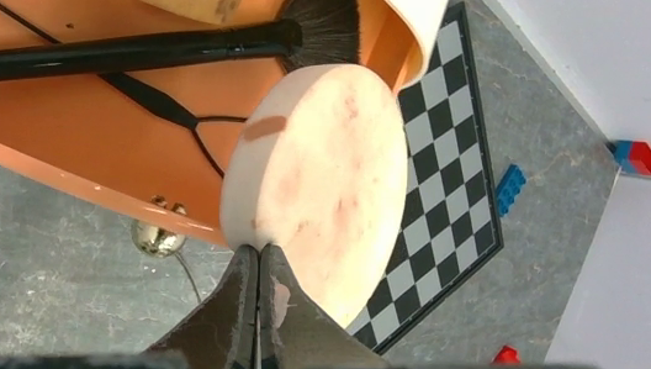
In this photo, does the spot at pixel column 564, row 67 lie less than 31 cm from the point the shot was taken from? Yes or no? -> no
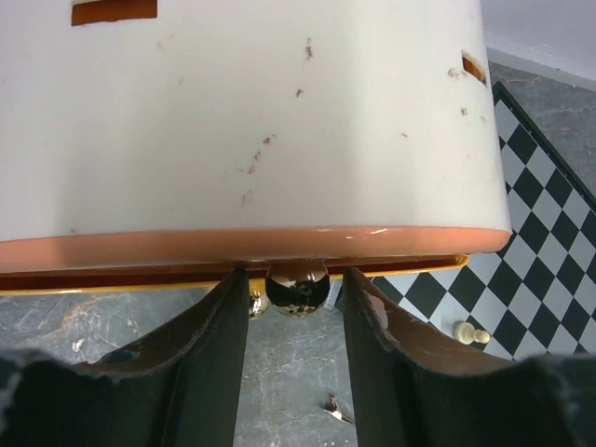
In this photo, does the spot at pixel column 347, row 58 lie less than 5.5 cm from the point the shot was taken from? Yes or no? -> no
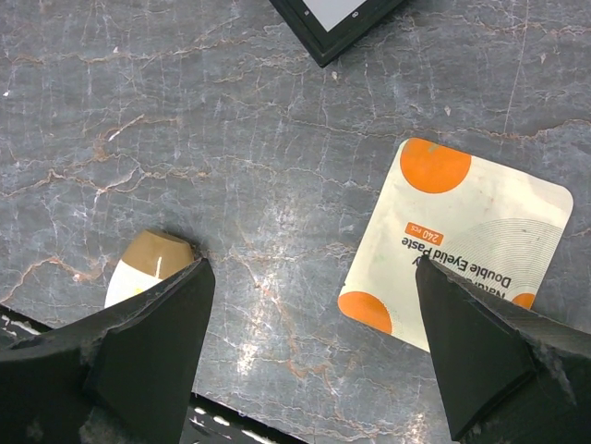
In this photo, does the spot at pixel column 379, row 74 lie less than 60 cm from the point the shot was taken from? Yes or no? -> yes
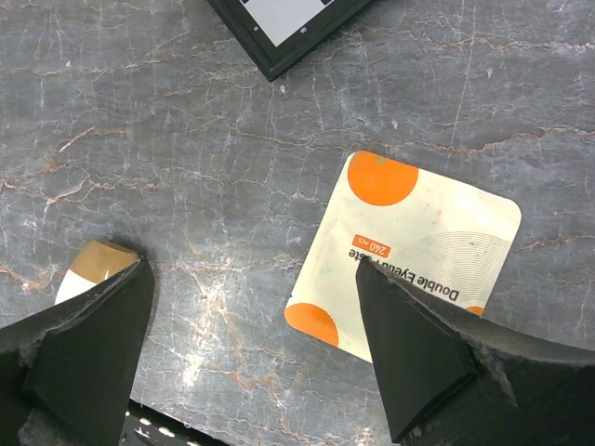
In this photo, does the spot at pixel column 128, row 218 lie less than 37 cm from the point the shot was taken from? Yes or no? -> yes
